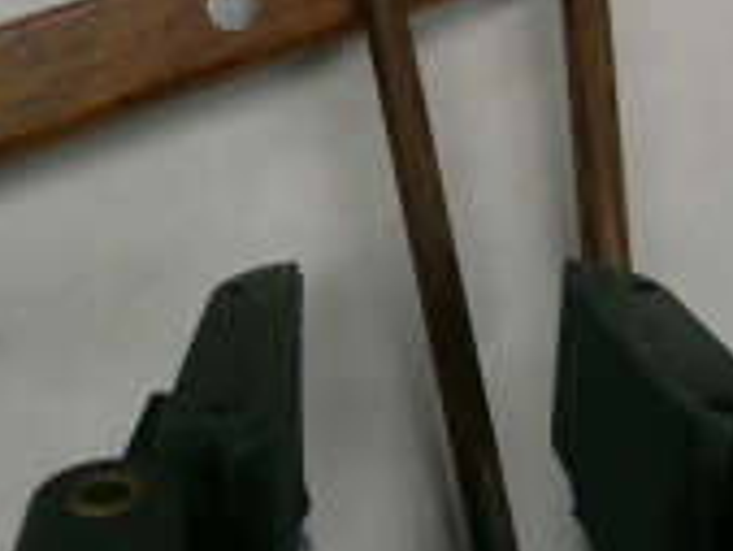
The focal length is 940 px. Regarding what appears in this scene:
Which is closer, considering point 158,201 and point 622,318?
point 622,318

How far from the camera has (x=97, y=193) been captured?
121 mm

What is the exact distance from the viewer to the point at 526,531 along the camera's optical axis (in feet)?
0.426

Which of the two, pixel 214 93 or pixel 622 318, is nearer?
pixel 622 318

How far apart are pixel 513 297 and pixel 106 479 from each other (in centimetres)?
7.5

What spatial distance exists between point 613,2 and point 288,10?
0.050 meters

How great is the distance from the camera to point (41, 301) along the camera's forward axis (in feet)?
0.392

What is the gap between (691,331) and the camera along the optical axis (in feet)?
0.279

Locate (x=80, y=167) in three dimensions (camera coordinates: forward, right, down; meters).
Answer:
(0.121, -0.037, -0.014)

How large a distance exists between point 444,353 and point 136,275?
41mm

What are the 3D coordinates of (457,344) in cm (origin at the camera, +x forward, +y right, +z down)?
(12.3, 1.2, 0.9)

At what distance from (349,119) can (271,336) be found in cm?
5.2

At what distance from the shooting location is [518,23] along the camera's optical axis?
0.133m

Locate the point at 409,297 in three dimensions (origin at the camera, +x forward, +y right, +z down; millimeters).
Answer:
(129, 6, 3)

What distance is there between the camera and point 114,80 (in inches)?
4.42

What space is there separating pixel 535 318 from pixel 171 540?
0.079 metres

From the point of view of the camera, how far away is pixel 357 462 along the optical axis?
12.6 cm

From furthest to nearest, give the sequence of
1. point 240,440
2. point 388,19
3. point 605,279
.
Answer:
point 388,19 → point 605,279 → point 240,440

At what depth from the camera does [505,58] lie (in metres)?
0.133

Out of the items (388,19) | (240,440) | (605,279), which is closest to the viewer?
(240,440)

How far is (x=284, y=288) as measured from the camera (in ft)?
0.308

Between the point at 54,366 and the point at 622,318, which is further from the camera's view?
the point at 54,366

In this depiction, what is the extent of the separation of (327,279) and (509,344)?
0.027m
